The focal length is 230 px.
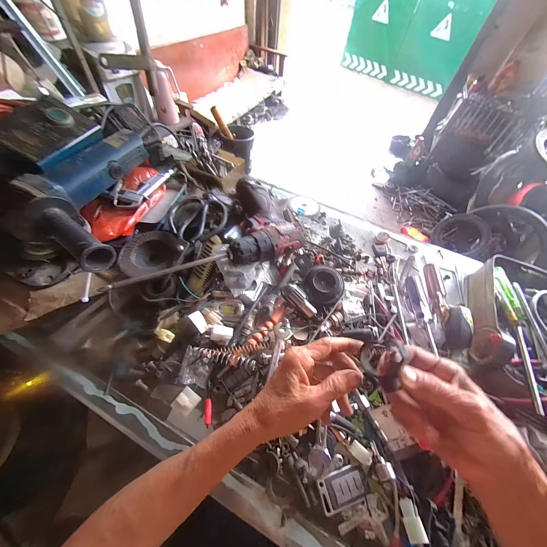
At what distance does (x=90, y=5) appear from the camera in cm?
135.6

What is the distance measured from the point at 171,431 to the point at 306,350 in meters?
0.201

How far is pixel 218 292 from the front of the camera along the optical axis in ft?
1.175

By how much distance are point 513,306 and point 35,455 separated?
4.845ft

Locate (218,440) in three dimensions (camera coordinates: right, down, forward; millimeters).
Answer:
(-55, 166, 230)

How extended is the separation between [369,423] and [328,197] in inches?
86.21

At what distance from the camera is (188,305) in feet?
1.145

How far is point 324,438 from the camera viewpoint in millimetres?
276

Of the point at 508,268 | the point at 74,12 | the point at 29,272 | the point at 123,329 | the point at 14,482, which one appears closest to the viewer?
the point at 123,329

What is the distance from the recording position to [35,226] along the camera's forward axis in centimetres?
34.7

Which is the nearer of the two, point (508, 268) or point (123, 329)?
point (123, 329)

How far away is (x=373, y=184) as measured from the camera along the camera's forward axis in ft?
7.756

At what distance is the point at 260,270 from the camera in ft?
1.292

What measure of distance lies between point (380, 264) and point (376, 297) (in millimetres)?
82

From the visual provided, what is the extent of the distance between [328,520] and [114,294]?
0.394 metres

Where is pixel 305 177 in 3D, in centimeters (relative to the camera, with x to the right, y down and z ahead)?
(33.0, -98.2, 236.5)

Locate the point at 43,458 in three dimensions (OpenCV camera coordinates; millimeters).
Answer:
(-881, 707, 881)

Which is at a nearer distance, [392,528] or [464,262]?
[392,528]

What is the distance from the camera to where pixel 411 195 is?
2.209 metres

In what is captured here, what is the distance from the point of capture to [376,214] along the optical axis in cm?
213.8

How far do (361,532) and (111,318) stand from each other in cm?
40.2

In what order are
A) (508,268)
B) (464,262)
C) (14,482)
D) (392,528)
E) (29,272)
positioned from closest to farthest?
(392,528), (29,272), (508,268), (464,262), (14,482)

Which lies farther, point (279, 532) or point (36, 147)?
point (36, 147)
